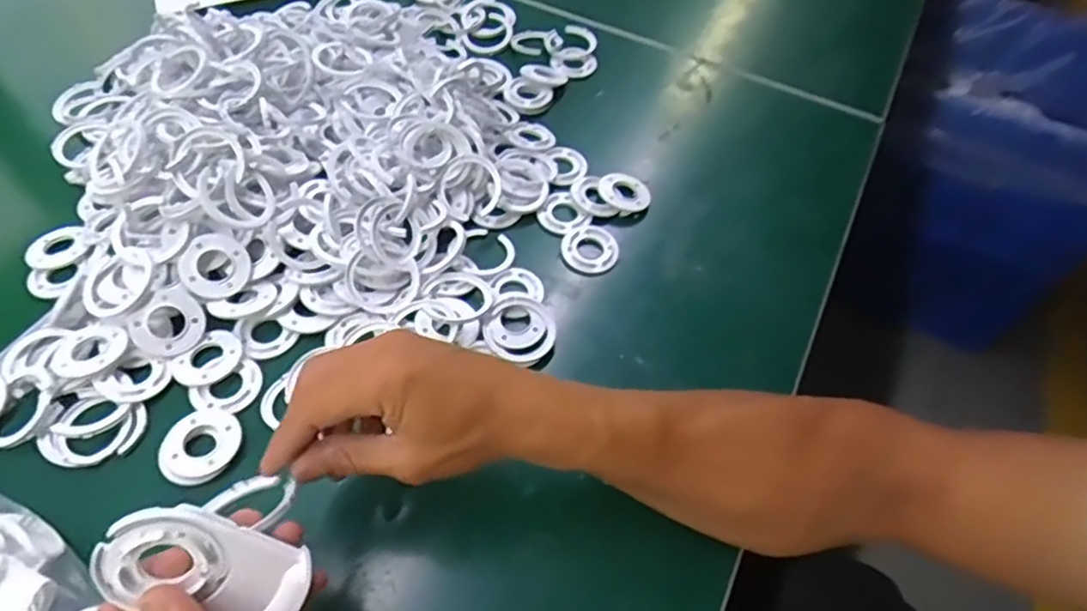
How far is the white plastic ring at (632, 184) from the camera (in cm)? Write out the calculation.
Endpoints: (598, 193), (650, 193)
Actual size ≈ 4.3 cm
Size in the image = 650 − 598 = 52 px
Focal length ≈ 650 px
Depth = focal length × actual size ÷ size in the image = 650 × 4.3 ÷ 52 = 53.8 cm
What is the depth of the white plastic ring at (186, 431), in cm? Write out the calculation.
Endpoints: (160, 447), (240, 447)
Actual size ≈ 4.9 cm
Size in the image = 240 − 160 = 80 px
Depth = focal length × actual size ÷ size in the image = 650 × 4.9 ÷ 80 = 39.8 cm
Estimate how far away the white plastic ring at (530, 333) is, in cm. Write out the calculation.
Endpoints: (481, 330), (556, 330)
Actual size ≈ 5.3 cm
Size in the image = 556 − 481 = 75 px
Depth = focal length × actual size ÷ size in the image = 650 × 5.3 ÷ 75 = 45.9 cm
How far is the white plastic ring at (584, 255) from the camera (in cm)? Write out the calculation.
Endpoints: (560, 249), (619, 249)
Actual size ≈ 4.6 cm
Size in the image = 619 − 560 = 59 px
Depth = focal length × actual size ÷ size in the image = 650 × 4.6 ÷ 59 = 50.7 cm
